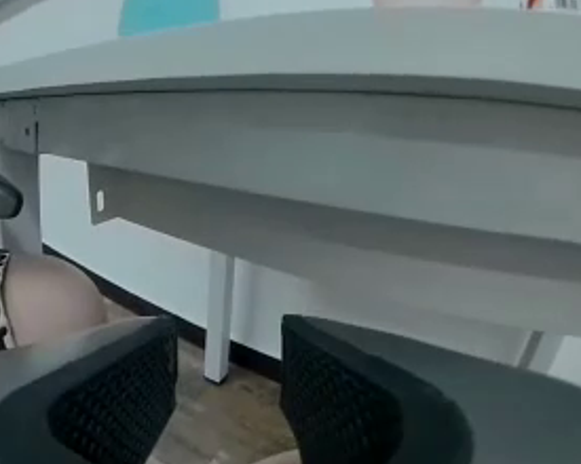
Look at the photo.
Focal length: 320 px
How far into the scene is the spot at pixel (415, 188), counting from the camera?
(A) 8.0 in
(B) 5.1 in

B

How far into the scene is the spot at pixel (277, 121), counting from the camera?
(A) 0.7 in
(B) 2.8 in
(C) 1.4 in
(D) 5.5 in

D

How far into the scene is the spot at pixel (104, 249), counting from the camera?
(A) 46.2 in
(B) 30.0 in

A

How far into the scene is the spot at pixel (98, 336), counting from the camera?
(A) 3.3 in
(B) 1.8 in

A

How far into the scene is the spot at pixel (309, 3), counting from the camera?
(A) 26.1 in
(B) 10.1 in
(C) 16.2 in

A

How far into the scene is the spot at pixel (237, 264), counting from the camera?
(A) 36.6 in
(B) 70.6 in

A

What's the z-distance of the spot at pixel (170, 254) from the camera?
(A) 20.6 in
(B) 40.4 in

B

